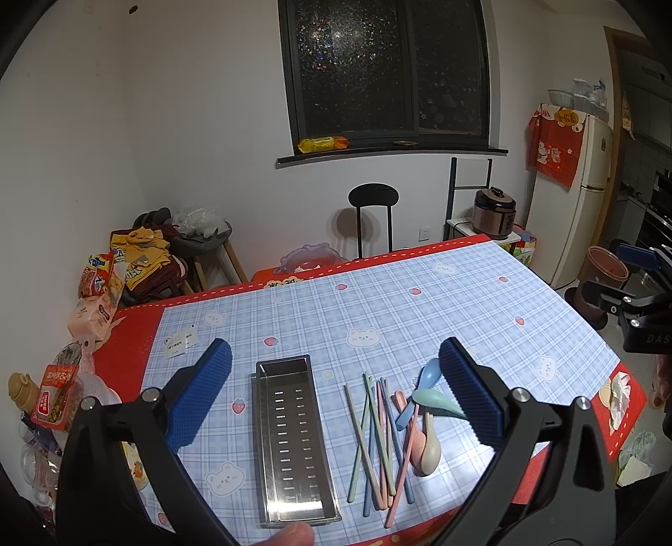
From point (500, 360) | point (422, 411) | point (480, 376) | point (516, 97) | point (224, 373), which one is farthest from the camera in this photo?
point (516, 97)

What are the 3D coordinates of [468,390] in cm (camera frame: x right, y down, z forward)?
(4.9, 4.5, 7.9)

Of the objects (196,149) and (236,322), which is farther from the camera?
(196,149)

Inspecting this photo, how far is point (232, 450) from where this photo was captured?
0.316m

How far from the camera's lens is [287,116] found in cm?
108.6

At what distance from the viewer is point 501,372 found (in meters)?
0.388

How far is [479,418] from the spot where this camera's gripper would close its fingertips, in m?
0.081

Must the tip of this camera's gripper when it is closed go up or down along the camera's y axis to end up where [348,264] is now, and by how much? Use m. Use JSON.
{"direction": "up", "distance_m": 0.050}

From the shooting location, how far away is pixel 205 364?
8.8cm

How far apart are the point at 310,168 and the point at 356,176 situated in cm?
25.8

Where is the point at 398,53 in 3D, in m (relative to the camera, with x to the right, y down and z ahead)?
(0.360, -1.255, 1.080)

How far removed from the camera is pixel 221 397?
1.314 feet

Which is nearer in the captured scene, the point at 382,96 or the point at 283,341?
the point at 283,341

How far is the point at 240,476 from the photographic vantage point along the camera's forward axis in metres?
0.278

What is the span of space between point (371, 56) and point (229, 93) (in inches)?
31.46

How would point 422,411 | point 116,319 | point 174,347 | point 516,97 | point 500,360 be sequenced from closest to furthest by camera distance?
1. point 422,411
2. point 500,360
3. point 174,347
4. point 116,319
5. point 516,97

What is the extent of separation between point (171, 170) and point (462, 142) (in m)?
1.777

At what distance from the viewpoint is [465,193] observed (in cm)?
156.3

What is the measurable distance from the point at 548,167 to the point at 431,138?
93.4cm

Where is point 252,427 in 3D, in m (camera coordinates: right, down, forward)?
(-0.138, 0.261, 0.354)

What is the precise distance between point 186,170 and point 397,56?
133.4 centimetres

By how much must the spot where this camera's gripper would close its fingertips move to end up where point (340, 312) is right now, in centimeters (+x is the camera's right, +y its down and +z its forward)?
(1.0, 6.0, 44.2)

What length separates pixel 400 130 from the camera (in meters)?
1.355

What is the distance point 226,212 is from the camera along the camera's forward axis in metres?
1.250

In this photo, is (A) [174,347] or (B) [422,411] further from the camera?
(A) [174,347]

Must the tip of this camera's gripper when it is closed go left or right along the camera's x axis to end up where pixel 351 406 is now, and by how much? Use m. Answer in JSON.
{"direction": "right", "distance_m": 0.024}

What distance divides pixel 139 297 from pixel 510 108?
2338 millimetres
